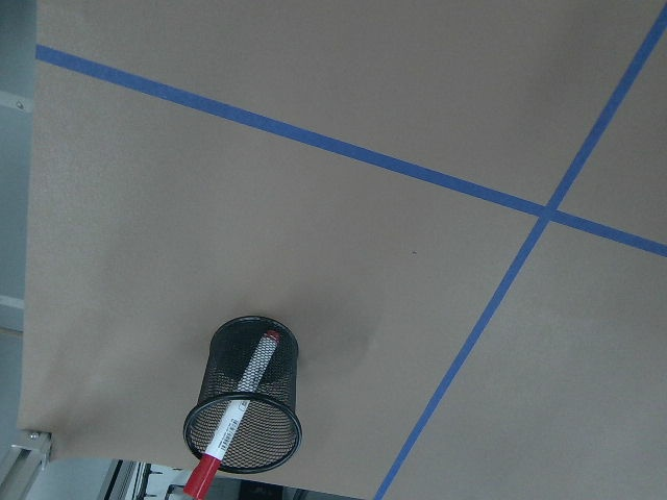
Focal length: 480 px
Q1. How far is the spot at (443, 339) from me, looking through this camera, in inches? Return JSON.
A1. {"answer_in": 18.3}

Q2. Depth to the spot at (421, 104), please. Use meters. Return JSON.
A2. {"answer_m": 0.353}

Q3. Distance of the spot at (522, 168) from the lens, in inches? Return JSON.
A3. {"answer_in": 15.0}

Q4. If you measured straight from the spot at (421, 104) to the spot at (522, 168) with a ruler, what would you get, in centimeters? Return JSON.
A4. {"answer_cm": 9.9}

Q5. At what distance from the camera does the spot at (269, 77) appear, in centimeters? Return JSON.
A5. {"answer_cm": 33.9}

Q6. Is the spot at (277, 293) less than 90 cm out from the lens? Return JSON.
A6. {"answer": true}

